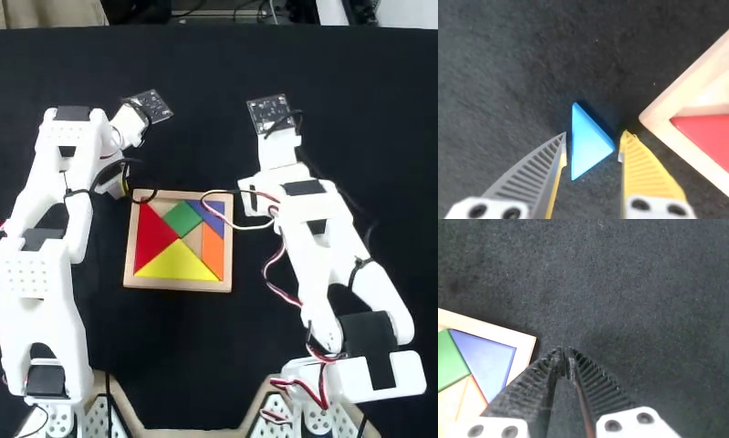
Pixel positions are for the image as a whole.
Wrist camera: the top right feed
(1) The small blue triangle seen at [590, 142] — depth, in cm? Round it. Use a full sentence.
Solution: Along the camera's viewing axis, the small blue triangle seen at [590, 142] is 10 cm out.
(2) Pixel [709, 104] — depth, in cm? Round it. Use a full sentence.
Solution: Along the camera's viewing axis, pixel [709, 104] is 9 cm out.
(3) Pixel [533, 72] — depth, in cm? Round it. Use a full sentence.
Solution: Along the camera's viewing axis, pixel [533, 72] is 10 cm out.
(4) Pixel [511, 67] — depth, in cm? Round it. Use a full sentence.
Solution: Along the camera's viewing axis, pixel [511, 67] is 10 cm out.
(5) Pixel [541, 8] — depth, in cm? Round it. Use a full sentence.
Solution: Along the camera's viewing axis, pixel [541, 8] is 9 cm out.
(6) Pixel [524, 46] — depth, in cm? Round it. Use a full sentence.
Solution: Along the camera's viewing axis, pixel [524, 46] is 10 cm out.
